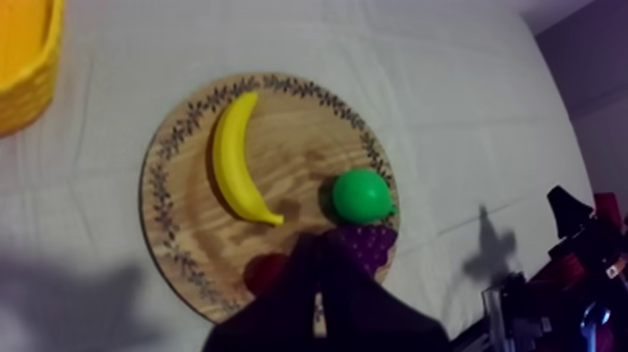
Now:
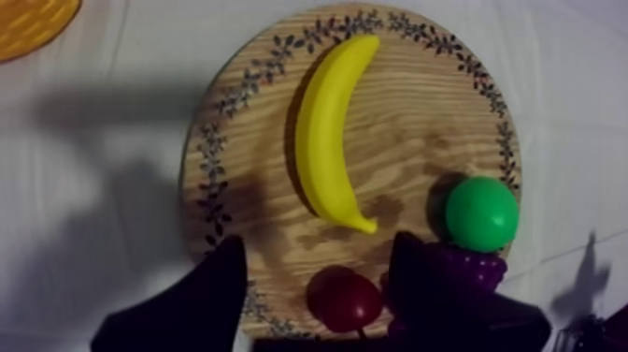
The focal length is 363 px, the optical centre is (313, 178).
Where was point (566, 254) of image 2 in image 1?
[460, 224]
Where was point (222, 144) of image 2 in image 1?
[166, 178]
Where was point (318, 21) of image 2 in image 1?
[215, 89]
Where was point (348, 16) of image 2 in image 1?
[235, 83]
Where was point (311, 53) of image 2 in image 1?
[214, 112]
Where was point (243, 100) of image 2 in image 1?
[175, 147]
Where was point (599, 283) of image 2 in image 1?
[507, 246]
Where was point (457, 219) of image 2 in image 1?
[341, 201]
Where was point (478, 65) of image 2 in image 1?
[334, 98]
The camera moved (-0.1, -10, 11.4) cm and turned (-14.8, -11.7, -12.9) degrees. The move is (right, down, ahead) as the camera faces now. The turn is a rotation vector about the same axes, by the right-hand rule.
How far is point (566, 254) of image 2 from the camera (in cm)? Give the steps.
In image 1: (460, 224)
Lens distortion: too large to triangulate
Depth by eye ≈ 39.4 cm
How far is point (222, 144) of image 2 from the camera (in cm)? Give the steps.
In image 1: (166, 178)
Lens distortion: too large to triangulate
Depth by eye ≈ 26.4 cm
